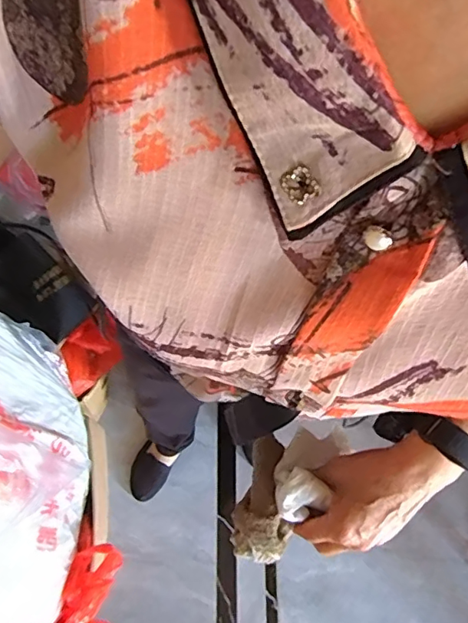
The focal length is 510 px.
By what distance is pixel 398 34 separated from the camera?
138 millimetres

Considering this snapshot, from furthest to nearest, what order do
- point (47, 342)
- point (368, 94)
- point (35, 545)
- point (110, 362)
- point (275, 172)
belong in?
point (110, 362), point (47, 342), point (35, 545), point (275, 172), point (368, 94)

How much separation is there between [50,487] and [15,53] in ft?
2.288

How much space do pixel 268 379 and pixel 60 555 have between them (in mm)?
756

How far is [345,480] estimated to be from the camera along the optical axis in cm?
45.6

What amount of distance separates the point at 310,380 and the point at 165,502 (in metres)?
1.163

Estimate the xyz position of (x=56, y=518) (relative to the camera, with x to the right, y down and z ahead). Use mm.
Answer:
(-291, 339, 821)

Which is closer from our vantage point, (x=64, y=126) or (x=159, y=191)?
(x=159, y=191)

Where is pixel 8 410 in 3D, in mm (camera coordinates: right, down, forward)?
(-337, 148, 753)

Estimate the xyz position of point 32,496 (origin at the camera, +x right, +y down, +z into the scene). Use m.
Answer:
(-0.277, 0.255, 0.691)

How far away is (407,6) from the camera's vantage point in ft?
0.436

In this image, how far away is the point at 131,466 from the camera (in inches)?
50.69

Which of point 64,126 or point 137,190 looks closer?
point 137,190

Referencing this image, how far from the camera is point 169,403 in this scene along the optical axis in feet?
2.535

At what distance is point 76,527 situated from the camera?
2.931 feet

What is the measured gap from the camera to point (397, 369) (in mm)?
231

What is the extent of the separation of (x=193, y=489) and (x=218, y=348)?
116.0cm

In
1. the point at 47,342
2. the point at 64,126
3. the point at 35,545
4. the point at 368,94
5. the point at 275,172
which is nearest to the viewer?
the point at 368,94

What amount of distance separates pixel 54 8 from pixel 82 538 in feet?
3.040

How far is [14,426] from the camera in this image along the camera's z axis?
0.758m

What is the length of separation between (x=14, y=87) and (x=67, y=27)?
0.114ft

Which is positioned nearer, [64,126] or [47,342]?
[64,126]

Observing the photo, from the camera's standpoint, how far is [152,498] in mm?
1286
